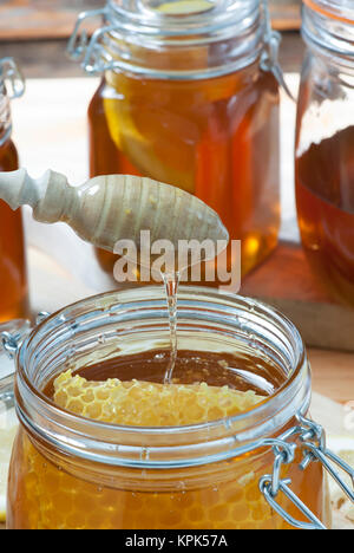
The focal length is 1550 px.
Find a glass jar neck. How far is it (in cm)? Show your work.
Pixel: (152, 332)
Edge pixels: (18, 382), (308, 368)
Apparent size = √((308 - 18)² + (382 - 368)²) = 290 px
Physical size ≈ 9.6 cm
Distance = focal length × physical size / apparent size = 1550 × 9.6 / 290 = 51.3 cm
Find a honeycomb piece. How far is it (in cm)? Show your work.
Pixel: (149, 401)
Edge pixels: (54, 396), (257, 403)
Apparent size = √((257 - 54)² + (403 - 396)²) = 203 px
Physical size ≈ 6.5 cm
Distance = focal length × physical size / apparent size = 1550 × 6.5 / 203 = 49.6 cm
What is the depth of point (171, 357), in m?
0.538
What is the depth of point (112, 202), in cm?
48.3
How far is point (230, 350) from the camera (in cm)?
53.7
